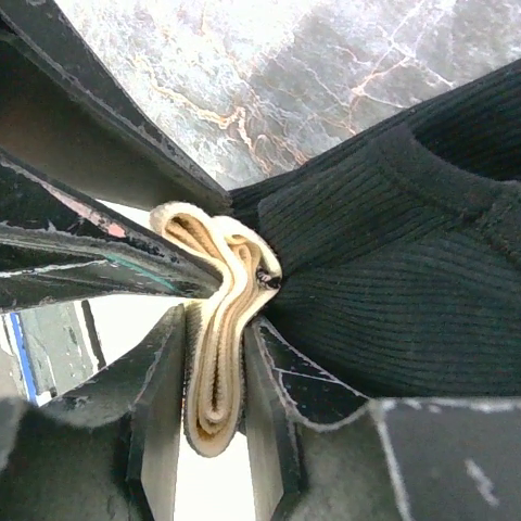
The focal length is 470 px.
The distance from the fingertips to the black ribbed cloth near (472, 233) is 3.2 inches.
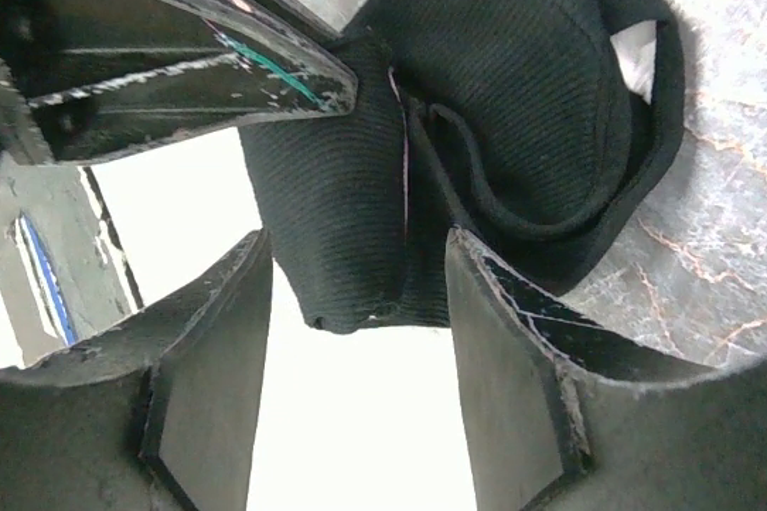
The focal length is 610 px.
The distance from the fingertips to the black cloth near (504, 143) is 1.8 inches.
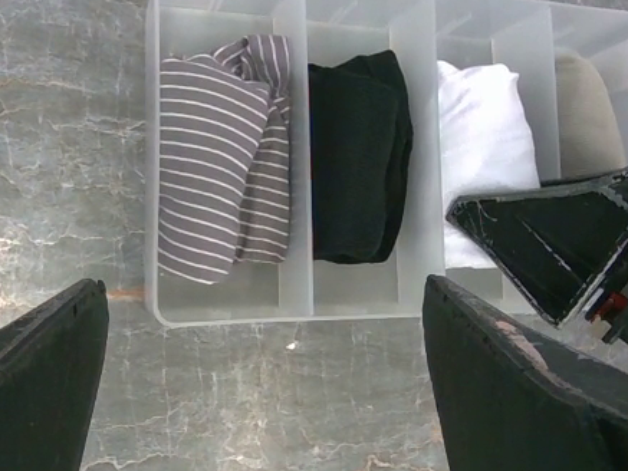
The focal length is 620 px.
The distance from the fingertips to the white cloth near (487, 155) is 8.0 inches.
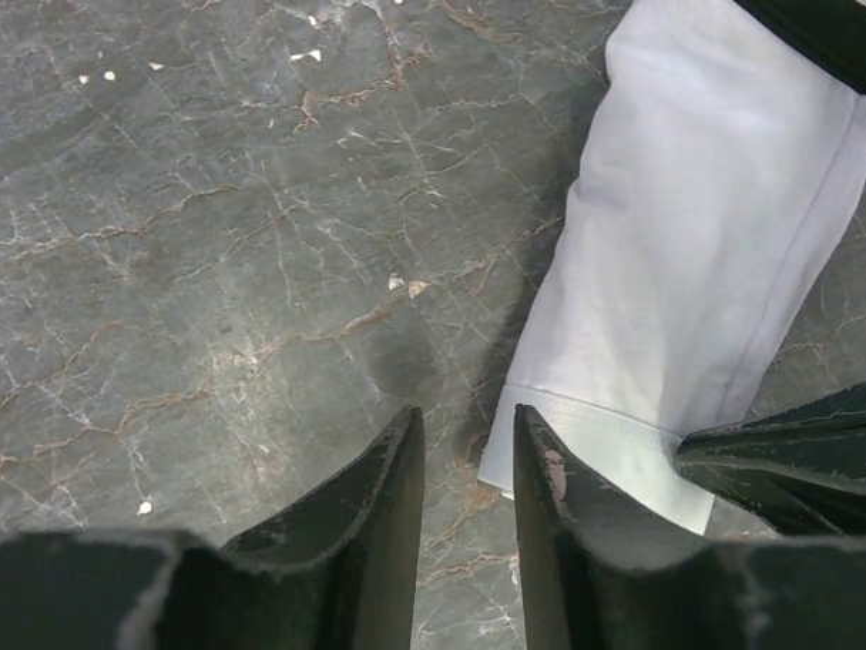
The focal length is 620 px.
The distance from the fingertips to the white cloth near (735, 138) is 4.9 inches.
